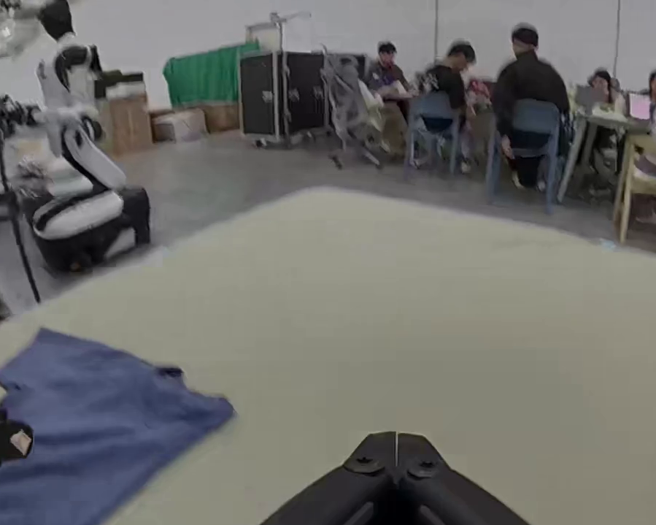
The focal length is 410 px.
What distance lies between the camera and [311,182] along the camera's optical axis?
12.105 feet

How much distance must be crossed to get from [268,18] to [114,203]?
6.612m

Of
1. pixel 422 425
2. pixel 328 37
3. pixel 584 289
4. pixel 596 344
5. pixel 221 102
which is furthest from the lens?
pixel 221 102

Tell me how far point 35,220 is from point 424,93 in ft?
9.675

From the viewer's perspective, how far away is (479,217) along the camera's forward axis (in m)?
1.222

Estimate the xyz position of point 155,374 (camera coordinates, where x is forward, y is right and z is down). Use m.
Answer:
(0.583, -0.262, 0.163)

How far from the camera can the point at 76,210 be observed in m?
2.125

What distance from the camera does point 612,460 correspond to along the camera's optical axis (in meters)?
0.394

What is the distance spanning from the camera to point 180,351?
69.5 centimetres

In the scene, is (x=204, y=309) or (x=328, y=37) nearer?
(x=204, y=309)

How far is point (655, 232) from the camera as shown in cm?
237.6

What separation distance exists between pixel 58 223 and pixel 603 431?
2534 millimetres

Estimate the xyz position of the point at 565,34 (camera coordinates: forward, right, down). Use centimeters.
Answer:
(430.1, 298.2, -304.1)

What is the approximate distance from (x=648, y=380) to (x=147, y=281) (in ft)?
3.431

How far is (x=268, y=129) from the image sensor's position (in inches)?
208.23

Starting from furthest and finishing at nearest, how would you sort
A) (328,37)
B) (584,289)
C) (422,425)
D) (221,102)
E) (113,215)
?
(221,102)
(328,37)
(113,215)
(584,289)
(422,425)

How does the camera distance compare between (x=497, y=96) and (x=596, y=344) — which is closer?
(x=596, y=344)

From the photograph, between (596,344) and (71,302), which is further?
(71,302)

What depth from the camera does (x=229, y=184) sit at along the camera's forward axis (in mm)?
3862

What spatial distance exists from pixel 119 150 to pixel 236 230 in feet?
20.282

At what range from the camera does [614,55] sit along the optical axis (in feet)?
13.146

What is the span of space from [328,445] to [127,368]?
34.4 centimetres

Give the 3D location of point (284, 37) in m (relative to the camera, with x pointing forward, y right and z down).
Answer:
(7.130, -0.929, -4.199)
